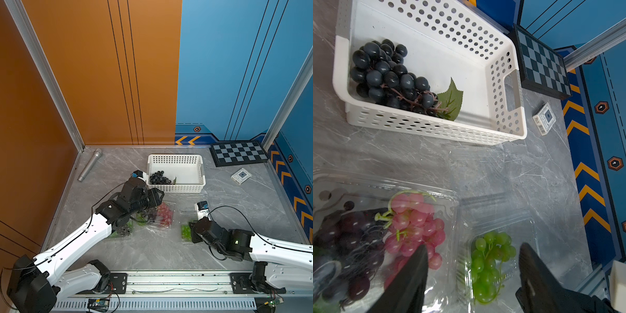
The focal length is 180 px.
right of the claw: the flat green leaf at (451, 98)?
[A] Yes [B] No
[B] No
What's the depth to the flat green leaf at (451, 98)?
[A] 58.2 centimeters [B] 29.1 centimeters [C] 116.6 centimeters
[B] 29.1 centimeters
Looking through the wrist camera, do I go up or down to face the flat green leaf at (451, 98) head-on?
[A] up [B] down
[A] up
